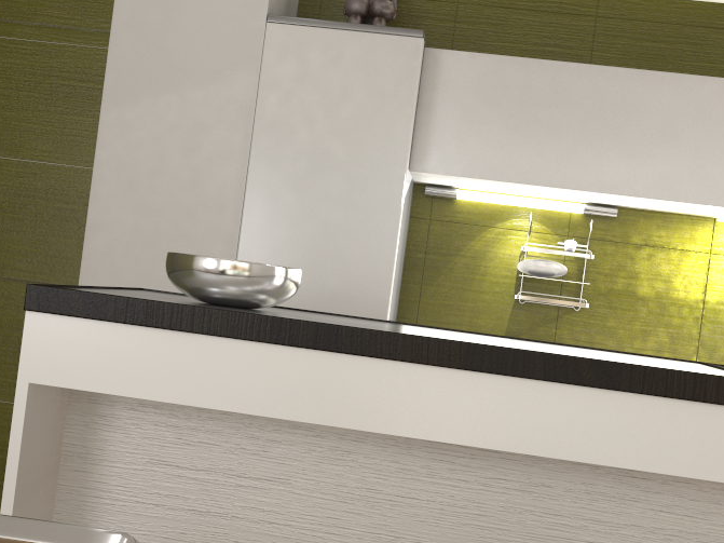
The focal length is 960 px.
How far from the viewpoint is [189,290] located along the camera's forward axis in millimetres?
2112

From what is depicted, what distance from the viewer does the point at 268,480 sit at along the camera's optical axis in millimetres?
2052

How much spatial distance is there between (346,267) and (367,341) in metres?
1.38

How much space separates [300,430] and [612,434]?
0.66m

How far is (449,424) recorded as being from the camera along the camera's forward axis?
1811mm

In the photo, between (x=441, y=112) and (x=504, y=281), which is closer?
(x=441, y=112)

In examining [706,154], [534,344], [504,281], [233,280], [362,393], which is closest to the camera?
[362,393]

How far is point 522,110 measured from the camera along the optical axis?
3286 millimetres

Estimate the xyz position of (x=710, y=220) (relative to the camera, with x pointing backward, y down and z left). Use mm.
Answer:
(-3532, -187, -1288)

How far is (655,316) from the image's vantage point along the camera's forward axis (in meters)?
3.54

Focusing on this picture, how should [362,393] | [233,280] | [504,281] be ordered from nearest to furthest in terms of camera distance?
1. [362,393]
2. [233,280]
3. [504,281]

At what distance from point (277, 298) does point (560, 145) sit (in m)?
1.51

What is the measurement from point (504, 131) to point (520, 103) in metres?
0.11

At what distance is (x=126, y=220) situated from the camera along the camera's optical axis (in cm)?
329

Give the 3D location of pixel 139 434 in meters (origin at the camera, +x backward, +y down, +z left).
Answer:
(-2.09, 0.36, 0.49)

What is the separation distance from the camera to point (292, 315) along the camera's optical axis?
211 centimetres

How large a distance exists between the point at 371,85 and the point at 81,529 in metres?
2.23

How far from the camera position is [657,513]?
1962mm

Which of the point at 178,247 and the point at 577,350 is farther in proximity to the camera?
the point at 178,247

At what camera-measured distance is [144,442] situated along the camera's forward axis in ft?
6.84

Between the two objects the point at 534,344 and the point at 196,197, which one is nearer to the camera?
the point at 534,344

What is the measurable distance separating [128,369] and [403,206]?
153 cm

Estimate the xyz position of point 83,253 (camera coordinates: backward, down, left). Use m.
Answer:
(-3.30, -0.06, 0.96)
